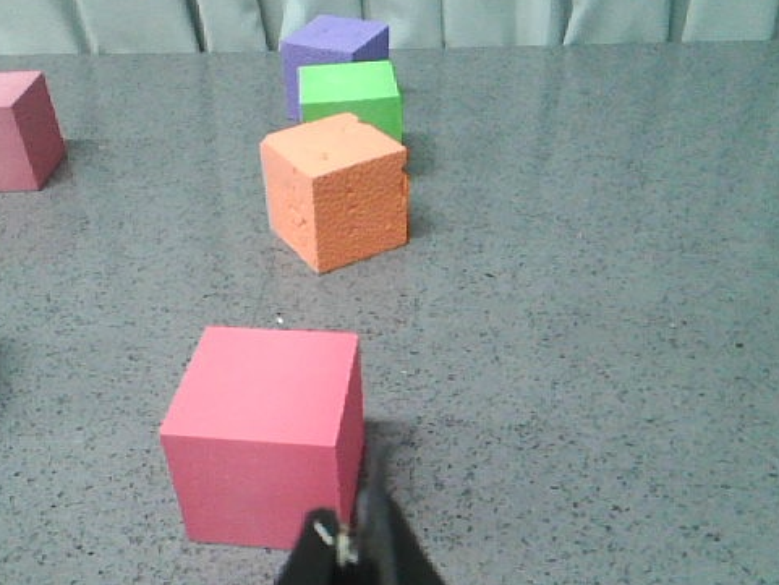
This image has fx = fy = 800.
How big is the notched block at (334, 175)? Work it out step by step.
Physical size ≈ 8.1 cm
Edge pixels: (321, 121), (356, 259)
Apparent size = sqrt((356 - 321)^2 + (259 - 121)^2) = 142 px
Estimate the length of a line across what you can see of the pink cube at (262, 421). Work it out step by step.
Physical size ≈ 8.2 cm
Edge pixels: (258, 544), (266, 329)
Apparent size = sqrt((266 - 258)^2 + (544 - 329)^2) = 215 px
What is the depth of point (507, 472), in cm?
32.8
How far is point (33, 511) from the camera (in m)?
0.33
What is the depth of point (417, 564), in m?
0.09
